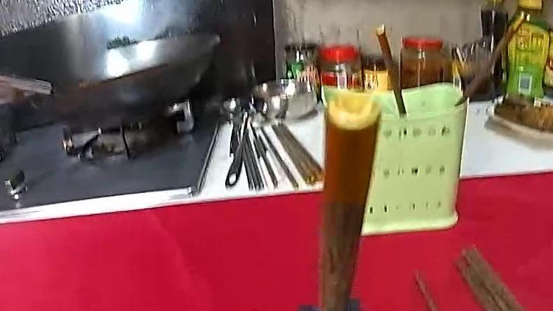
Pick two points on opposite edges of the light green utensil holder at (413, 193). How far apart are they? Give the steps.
True size: about 15.9 cm
Edge pixels: (410, 231), (420, 87)
Size in the image = sqrt((420 - 410)^2 + (231 - 87)^2) = 144 px
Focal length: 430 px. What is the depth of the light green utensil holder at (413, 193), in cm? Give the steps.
Depth = focal length * true size / size in the image = 430 * 15.9 / 144 = 47.5 cm
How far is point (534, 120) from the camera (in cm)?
67.1
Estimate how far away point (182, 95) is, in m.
0.651
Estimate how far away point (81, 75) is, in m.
0.803
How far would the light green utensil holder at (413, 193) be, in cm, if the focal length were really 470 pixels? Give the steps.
Depth = focal length * true size / size in the image = 470 * 15.9 / 144 = 51.9 cm
